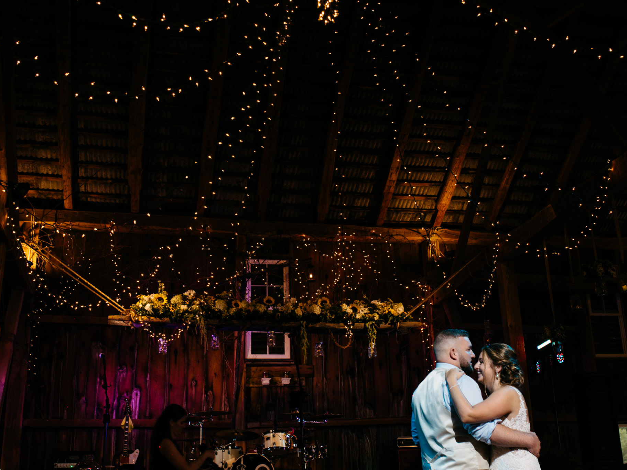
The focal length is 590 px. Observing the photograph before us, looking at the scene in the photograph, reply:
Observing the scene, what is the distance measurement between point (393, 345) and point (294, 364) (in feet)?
5.23

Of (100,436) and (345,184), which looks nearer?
(100,436)

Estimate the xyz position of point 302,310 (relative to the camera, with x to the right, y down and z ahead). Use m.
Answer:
(-0.14, 0.97, 7.52)

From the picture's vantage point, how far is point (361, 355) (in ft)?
29.4

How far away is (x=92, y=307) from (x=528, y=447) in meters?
6.71

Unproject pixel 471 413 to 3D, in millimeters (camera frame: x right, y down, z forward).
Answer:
(803, 908, 2972)

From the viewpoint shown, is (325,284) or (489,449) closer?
(489,449)

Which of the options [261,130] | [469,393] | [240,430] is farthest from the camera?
[261,130]

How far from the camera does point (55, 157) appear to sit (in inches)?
337

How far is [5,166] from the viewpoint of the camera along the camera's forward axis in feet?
26.8

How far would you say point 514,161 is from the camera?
373 inches

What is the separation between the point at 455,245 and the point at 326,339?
285 centimetres

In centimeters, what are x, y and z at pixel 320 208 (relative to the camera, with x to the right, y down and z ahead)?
(11, -43, 945)

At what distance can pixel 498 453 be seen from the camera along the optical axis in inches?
129

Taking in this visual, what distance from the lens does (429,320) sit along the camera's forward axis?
9.36 m

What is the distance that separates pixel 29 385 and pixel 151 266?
7.31ft

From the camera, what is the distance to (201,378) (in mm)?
8375

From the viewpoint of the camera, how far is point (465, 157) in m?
9.42

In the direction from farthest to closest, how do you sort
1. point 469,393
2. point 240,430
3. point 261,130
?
point 261,130 > point 240,430 > point 469,393

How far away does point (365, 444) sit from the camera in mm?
8524

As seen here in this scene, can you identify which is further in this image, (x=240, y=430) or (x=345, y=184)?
(x=345, y=184)

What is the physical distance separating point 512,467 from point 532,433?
223mm

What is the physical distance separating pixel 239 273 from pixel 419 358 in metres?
3.10
